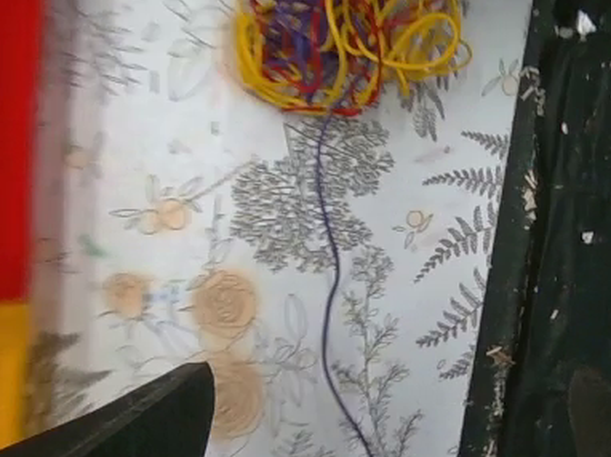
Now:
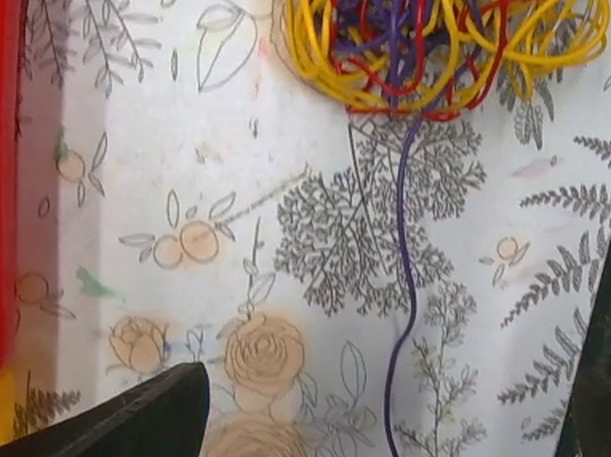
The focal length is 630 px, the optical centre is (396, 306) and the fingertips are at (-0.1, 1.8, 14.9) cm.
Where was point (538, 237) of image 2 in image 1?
[439, 210]
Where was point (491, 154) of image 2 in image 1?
[397, 145]
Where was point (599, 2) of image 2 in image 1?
[454, 24]
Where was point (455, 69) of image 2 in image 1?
[349, 75]
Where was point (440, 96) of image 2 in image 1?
[345, 97]
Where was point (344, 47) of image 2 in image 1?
[272, 62]
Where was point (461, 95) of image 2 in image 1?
[360, 95]
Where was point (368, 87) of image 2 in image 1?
[290, 90]
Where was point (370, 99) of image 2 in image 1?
[295, 101]
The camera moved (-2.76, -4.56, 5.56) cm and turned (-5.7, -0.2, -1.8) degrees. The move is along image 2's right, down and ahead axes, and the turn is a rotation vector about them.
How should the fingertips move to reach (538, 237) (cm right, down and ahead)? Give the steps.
Same point in image 1: (439, 210)
Lens distortion: small
Corrected for the turn = (439, 210) rotated by (5.7, 0.2, 1.8) degrees = (446, 146)
Parallax in x = 446 - 538 = -92 px
Pixels from centre = 446 - 396 = 50 px
Depth = (focal length · move right - pixels from centre · move ahead) / parallax = (630 · (-2.76) - 50 · 5.56) / (-92) = (-1738.8 - 278) / (-92) = -2016.8 / (-92) = 21.9 cm
Right of the camera = (x - centre x) · depth / focal length = (538 - 396) · 21.9 / 630 = 4.9 cm
Down from the camera = (y - centre y) · depth / focal length = (237 - 306) · 21.9 / 630 = -2.4 cm
From the fingertips = (right, down, depth) - fingertips = (4.9, -2.4, 21.9) - (-0.1, 1.8, 14.9) = (5.0, -4.2, 7.0) cm
Between the fingers? no
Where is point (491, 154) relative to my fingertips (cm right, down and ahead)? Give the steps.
Same point in image 1: (397, 145)
Lens distortion: small
Corrected for the turn = (397, 145) rotated by (5.7, 0.2, 1.8) degrees = (405, 76)
Parallax in x = 405 - 491 = -86 px
Pixels from centre = 405 - 396 = 9 px
Depth = (focal length · move right - pixels from centre · move ahead) / parallax = (630 · (-2.76) - 9 · 5.56) / (-86) = (-1738.8 - 50.04) / (-86) = -1788.84 / (-86) = 20.8 cm
Right of the camera = (x - centre x) · depth / focal length = (491 - 396) · 20.8 / 630 = 3.1 cm
Down from the camera = (y - centre y) · depth / focal length = (154 - 306) · 20.8 / 630 = -5.0 cm
From the fingertips = (right, down, depth) - fingertips = (3.1, -5.0, 20.8) - (-0.1, 1.8, 14.9) = (3.2, -6.8, 5.9) cm
Between the fingers? no
